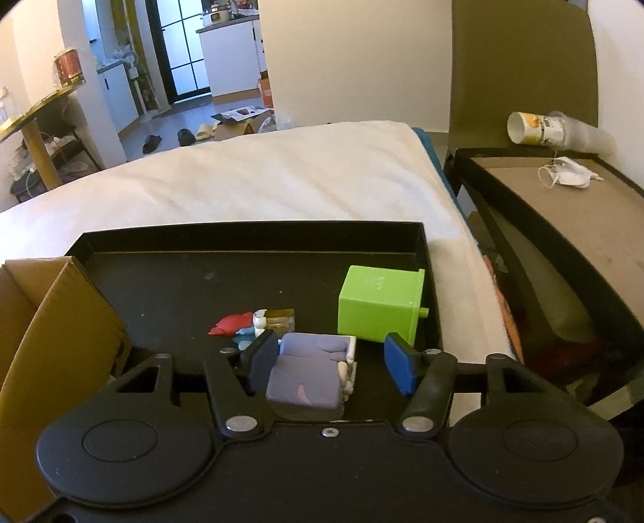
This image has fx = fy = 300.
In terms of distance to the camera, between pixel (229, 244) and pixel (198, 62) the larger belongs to pixel (198, 62).
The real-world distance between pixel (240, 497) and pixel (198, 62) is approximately 325.0 centimeters.
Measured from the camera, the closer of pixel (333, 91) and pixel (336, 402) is pixel (336, 402).
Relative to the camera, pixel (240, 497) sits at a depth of 3.6 centimeters.
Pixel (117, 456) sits 3.8 centimeters from the camera.
